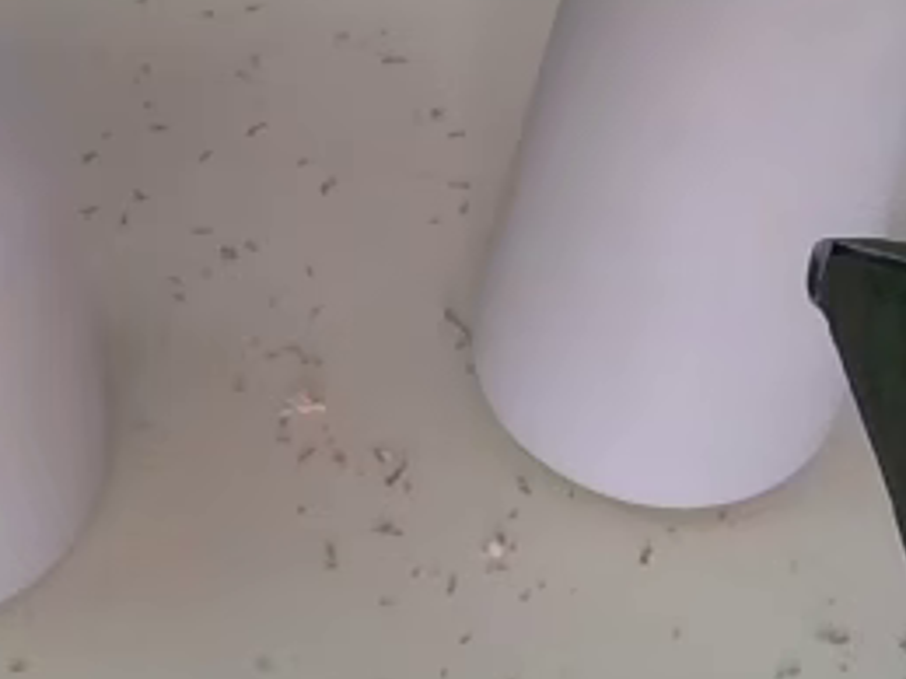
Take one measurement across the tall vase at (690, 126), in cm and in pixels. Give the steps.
Real size ~ 6.8 cm
Opposite edges: (535, 83), (899, 184)
Apparent size = sqrt((899 - 535)**2 + (184 - 83)**2) = 378 px
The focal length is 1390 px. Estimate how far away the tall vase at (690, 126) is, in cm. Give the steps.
Distance from the camera = focal length * real size / apparent size = 1390 * 6.8 / 378 = 25.0 cm
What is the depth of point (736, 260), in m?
0.247
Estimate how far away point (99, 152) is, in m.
0.376
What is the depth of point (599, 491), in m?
0.293
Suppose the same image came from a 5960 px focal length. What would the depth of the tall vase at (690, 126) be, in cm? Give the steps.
Distance from the camera = focal length * real size / apparent size = 5960 * 6.8 / 378 = 107.2 cm
